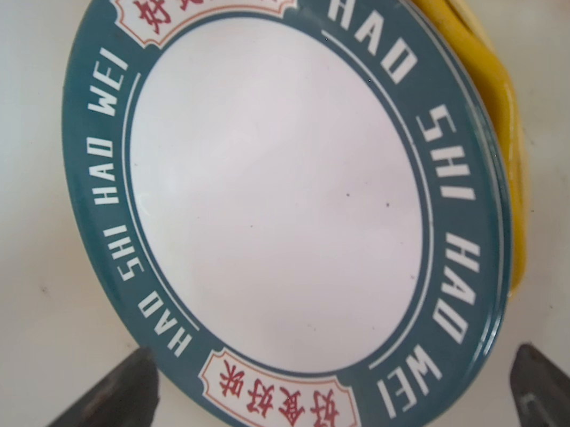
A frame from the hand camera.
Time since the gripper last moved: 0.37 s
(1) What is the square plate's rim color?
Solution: The plate is round rather than square, and its rim is dark teal green.
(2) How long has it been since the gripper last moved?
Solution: 0.37 s
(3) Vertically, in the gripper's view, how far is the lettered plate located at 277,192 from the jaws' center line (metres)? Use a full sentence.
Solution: The up/down move of the end effector in its own frame that lines it up with the lettered plate located at 277,192 is 0.015 m up.
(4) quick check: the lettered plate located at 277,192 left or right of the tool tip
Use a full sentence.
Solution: To bring the tool in line with the lettered plate located at 277,192, nudge it left.
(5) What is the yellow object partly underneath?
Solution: The yellow object is partly underneath the round plate.
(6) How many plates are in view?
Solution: There is one plate in view.
